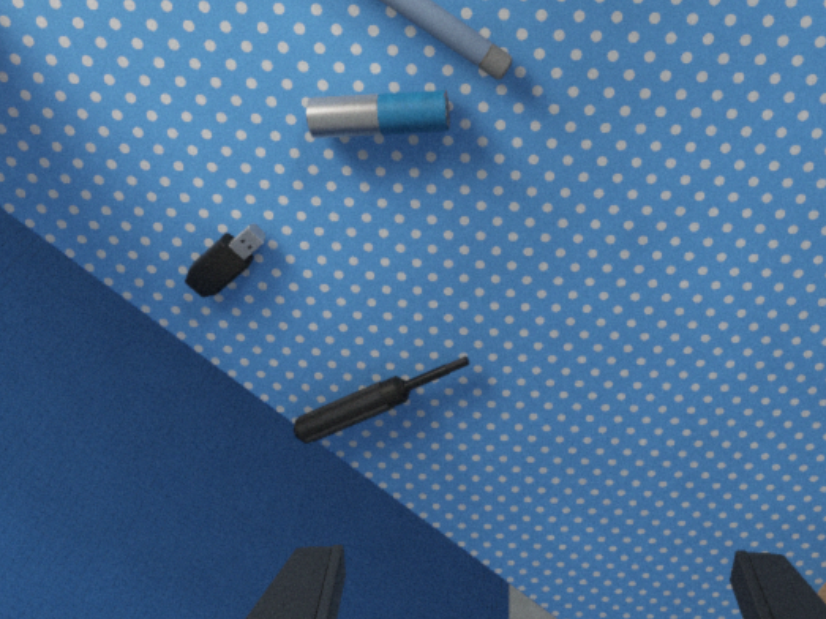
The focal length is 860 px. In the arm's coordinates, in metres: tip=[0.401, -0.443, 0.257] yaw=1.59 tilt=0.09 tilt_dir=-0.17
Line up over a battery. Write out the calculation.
Battery: at (378, 114)
Where the gripper would land: (520, 118)
Offset right in the image ≈ -0.051 m
Offset up in the image ≈ 0.006 m
Image right, in the arm's axes = (cos(yaw), sin(yaw)) = (cos(1.59), sin(1.59)) = (-0.019, 1.000)
Image up, in the arm's axes = (-sin(yaw), cos(yaw)) = (-1.000, -0.019)
Move = offset right × image right + offset up × image up = -0.051 × (-0.019, 1.000) + 0.006 × (-1.000, -0.019) = (-0.005, -0.051) m
New position = tip + move = (0.401, -0.443) + (-0.005, -0.051) = (0.396, -0.494) m
Distance to move = √((-0.005)² + (-0.051)²) = 0.051 m
Lined up before moving (within 0.02 m)? 0.051 ≥ 0.02, so no
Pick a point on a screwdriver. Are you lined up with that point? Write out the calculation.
Screwdriver: at (365, 403)
Where the gripper would land: (520, 118)
Offset right in the image ≈ -0.064 m
Offset up in the image ≈ -0.124 m
Image right, in the arm's axes = (cos(yaw), sin(yaw)) = (cos(1.59), sin(1.59)) = (-0.019, 1.000)
Image up, in the arm's axes = (-sin(yaw), cos(yaw)) = (-1.000, -0.019)
Move = offset right × image right + offset up × image up = -0.064 × (-0.019, 1.000) + (-0.124) × (-1.000, -0.019) = (0.125, -0.062) m
New position = tip + move = (0.401, -0.443) + (0.125, -0.062) = (0.526, -0.505) m
Distance to move = √(0.125² + (-0.062)²) = 0.140 m
Lined up (within 0.02 m)? 0.140 ≥ 0.02, so no
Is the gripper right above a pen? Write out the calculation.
Pen: at (446, 29)
Where the gripper would land: (520, 118)
Offset right in the image ≈ -0.027 m
Offset up in the image ≈ 0.034 m
Image right, in the arm's axes = (cos(yaw), sin(yaw)) = (cos(1.59), sin(1.59)) = (-0.019, 1.000)
Image up, in the arm's axes = (-sin(yaw), cos(yaw)) = (-1.000, -0.019)
Move = offset right × image right + offset up × image up = -0.027 × (-0.019, 1.000) + 0.034 × (-1.000, -0.019) = (-0.033, -0.028) m
New position = tip + move = (0.401, -0.443) + (-0.033, -0.028) = (0.368, -0.471) m
Distance to move = √((-0.033)² + (-0.028)²) = 0.043 m
Lined up (within 0.02 m)? 0.043 ≥ 0.02, so no
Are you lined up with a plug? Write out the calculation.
Plug: at (225, 261)
Where the gripper would land: (520, 118)
Offset right in the image ≈ -0.116 m
Offset up in the image ≈ -0.056 m
Image right, in the arm's axes = (cos(yaw), sin(yaw)) = (cos(1.59), sin(1.59)) = (-0.019, 1.000)
Image up, in the arm's axes = (-sin(yaw), cos(yaw)) = (-1.000, -0.019)
Move = offset right × image right + offset up × image up = -0.116 × (-0.019, 1.000) + (-0.056) × (-1.000, -0.019) = (0.058, -0.115) m
New position = tip + move = (0.401, -0.443) + (0.058, -0.115) = (0.459, -0.558) m
Distance to move = √(0.058² + (-0.115)²) = 0.129 m
Lined up (within 0.02 m)? 0.129 ≥ 0.02, so no
